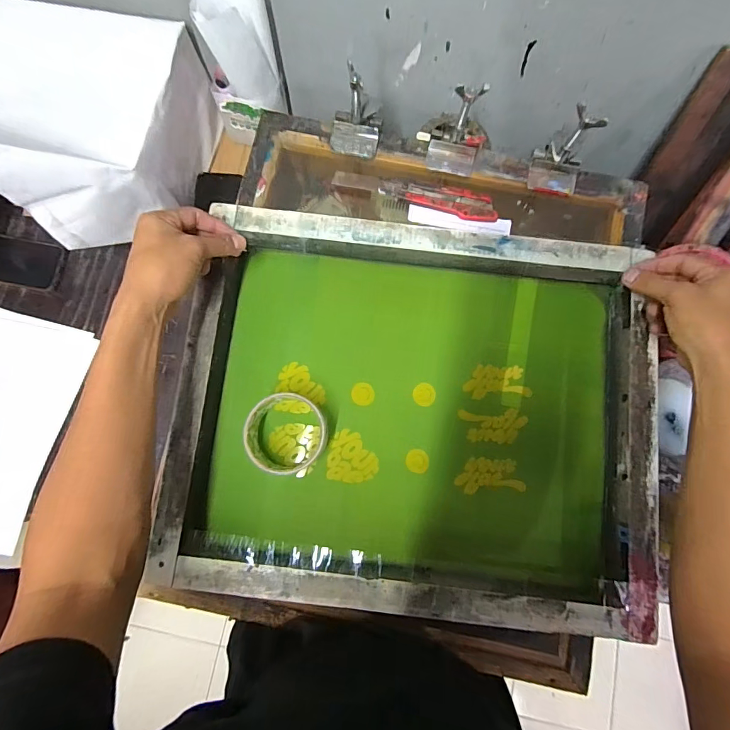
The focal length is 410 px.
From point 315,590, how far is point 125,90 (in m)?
0.81

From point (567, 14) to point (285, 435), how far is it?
1.865ft

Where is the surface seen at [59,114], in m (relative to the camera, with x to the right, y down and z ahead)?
(-0.468, -0.383, 0.628)

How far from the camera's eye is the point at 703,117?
0.49m

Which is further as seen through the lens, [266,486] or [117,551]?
[266,486]

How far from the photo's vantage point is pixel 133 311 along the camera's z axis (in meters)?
0.35

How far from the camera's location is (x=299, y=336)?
48.6 cm

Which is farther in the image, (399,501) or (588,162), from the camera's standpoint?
(588,162)

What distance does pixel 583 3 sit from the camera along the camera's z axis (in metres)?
0.44

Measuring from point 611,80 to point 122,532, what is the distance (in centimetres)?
72.8

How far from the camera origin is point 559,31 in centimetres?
47.5

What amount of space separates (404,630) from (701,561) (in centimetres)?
28.0

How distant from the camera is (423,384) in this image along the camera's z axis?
0.48 meters

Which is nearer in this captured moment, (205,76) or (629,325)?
(629,325)

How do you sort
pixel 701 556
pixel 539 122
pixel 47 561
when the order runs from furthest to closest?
pixel 539 122 > pixel 701 556 > pixel 47 561

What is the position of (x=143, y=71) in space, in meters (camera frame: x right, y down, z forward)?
(-0.369, -0.488, 0.681)

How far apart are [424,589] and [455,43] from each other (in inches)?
25.16

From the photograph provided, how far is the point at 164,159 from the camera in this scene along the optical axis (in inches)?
22.42

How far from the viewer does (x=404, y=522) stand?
448 mm

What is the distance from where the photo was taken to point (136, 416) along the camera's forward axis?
1.138 ft

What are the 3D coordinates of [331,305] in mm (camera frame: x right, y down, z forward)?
(-39, -71, 490)

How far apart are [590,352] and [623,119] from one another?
13.75 inches

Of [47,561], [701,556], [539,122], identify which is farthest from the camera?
[539,122]
